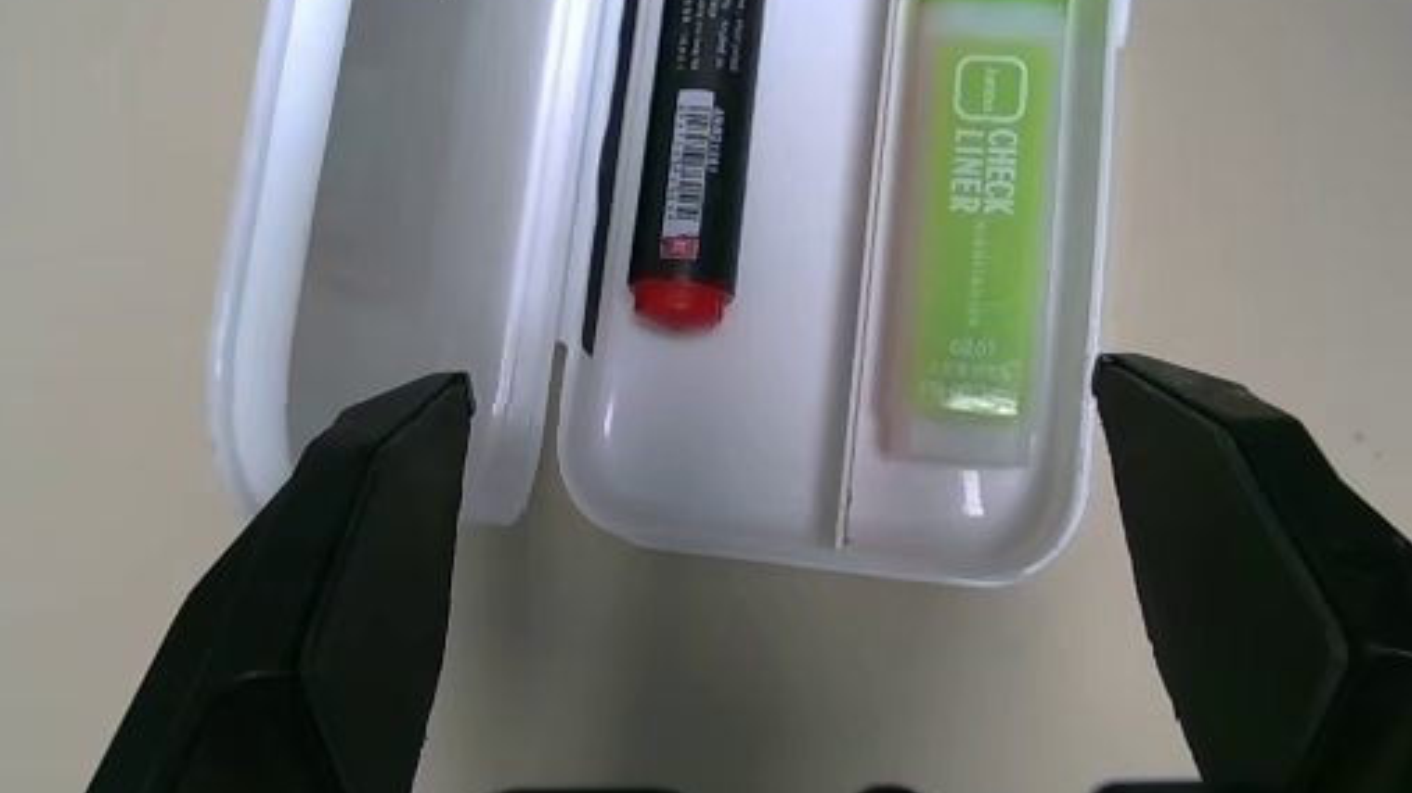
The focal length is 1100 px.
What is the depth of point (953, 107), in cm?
18.4
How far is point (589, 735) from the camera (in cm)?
18.4
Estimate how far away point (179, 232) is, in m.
0.21
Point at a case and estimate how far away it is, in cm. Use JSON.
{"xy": [433, 218], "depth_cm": 14.6}
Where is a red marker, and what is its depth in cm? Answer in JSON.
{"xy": [711, 26], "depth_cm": 18.9}
